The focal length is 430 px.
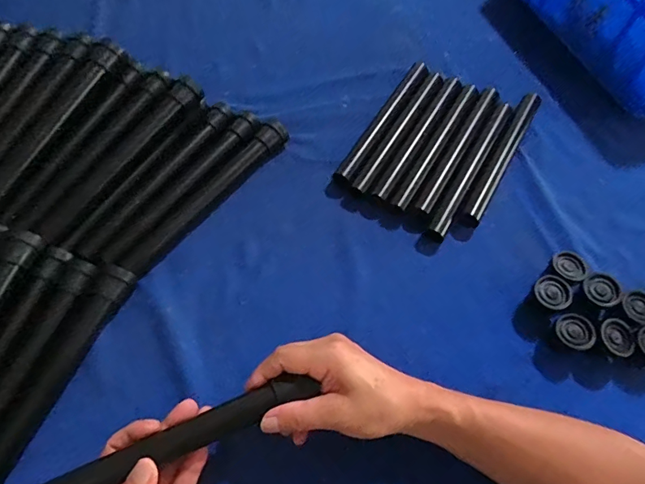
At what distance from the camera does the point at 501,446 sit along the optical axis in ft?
1.13

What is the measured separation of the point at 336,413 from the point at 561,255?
0.29 meters

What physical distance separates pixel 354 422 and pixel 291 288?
0.547 feet

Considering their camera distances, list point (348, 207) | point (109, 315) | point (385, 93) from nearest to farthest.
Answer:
point (109, 315) < point (348, 207) < point (385, 93)

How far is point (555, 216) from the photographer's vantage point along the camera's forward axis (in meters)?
0.50

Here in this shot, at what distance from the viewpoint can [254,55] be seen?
61.8 centimetres

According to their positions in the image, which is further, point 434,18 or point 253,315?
point 434,18

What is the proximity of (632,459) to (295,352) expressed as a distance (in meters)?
0.27

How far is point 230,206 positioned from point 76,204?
167 mm

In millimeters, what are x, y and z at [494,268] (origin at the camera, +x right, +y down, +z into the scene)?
(188, 29, 476)

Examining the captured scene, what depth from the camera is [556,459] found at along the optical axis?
33.3 centimetres

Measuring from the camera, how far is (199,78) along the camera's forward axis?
0.60 metres

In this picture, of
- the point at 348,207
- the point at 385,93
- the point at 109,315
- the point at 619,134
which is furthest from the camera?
the point at 619,134

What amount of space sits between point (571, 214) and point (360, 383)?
33.5 cm

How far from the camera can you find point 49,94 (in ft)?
1.62

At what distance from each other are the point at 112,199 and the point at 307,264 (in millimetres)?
232

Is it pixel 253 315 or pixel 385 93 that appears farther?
pixel 385 93

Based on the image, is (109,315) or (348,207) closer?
(109,315)

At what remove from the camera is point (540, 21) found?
0.65 meters

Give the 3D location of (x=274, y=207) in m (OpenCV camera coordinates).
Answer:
(-0.056, -0.040, 0.503)

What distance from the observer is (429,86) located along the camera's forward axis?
1.815ft

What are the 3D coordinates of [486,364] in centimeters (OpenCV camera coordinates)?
(16.6, 12.4, 43.9)

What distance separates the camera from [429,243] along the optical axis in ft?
1.57
